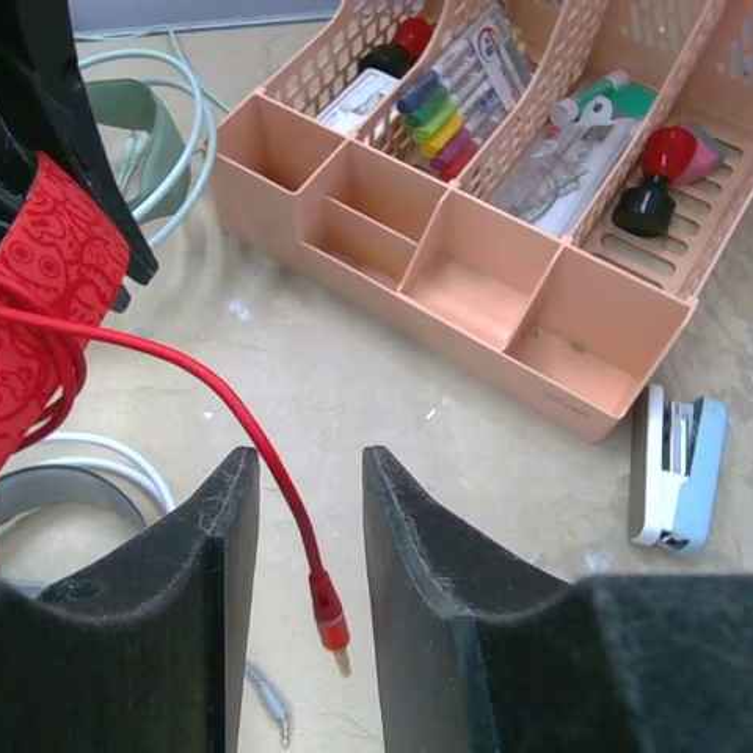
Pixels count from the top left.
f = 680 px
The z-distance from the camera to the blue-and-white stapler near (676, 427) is 42.8cm.
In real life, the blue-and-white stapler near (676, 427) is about 9.4cm long.
